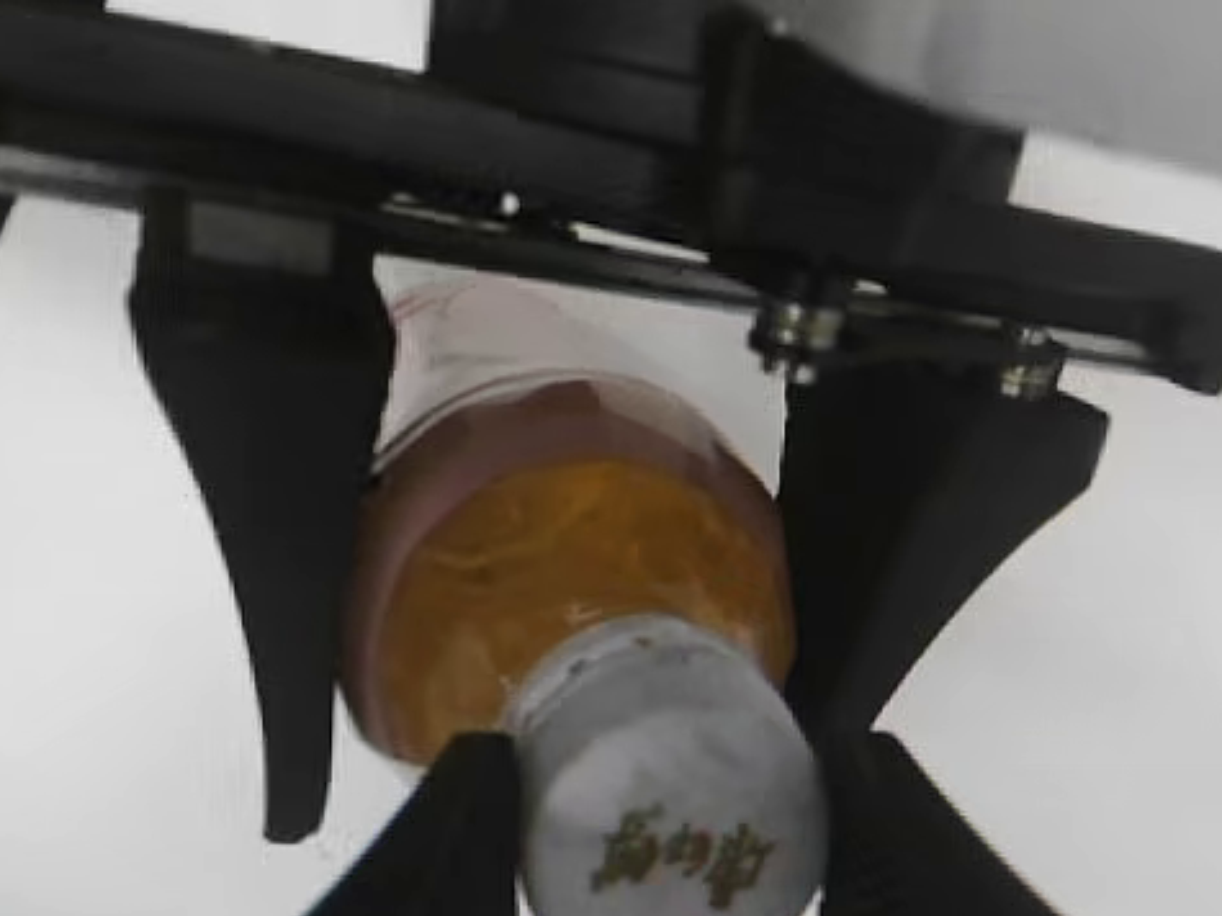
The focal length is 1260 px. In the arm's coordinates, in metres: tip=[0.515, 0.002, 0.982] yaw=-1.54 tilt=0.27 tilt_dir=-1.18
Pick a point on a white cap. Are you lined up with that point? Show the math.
White cap: at (667, 829)
Where the gripper would land: (676, 834)
Offset right in the picture ≈ -0.004 m
Offset up in the picture ≈ 0.007 m
Picture right, in the arm's axes = (cos(yaw), sin(yaw)) = (cos(-1.54), sin(-1.54)) = (0.031, -1.000)
Picture up, in the arm's axes = (-sin(yaw), cos(yaw)) = (1.000, 0.031)
Move = offset right × picture right + offset up × picture up = -0.004 × (0.031, -1.000) + 0.007 × (1.000, 0.031) = (0.007, 0.004) m
Goal = tip + move = (0.515, 0.002) + (0.007, 0.004) = (0.522, 0.006) m
Length of the move = √(0.007² + 0.004²) = 0.008 m
Lined up (within 0.02 m)? 0.008 < 0.02, so yes
